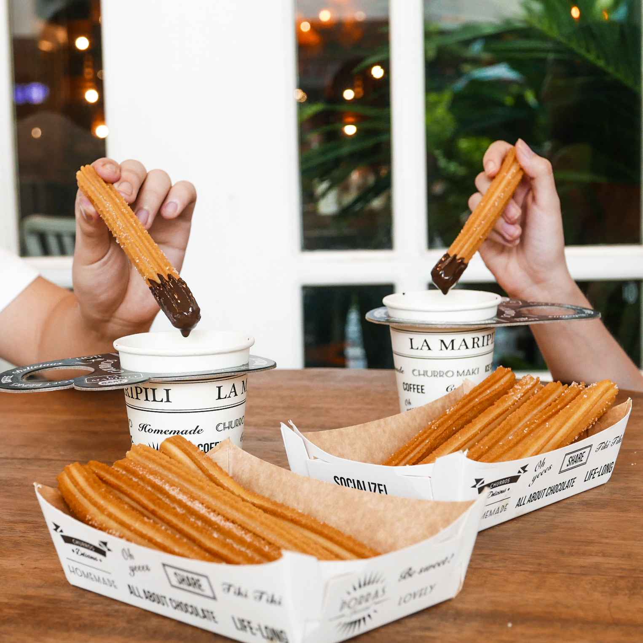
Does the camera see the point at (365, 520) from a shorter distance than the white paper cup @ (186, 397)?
yes
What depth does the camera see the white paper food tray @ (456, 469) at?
65.2 cm
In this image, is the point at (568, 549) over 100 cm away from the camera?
no
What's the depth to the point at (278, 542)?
58.3 cm
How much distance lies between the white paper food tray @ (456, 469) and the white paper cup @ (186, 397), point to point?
17.7 cm
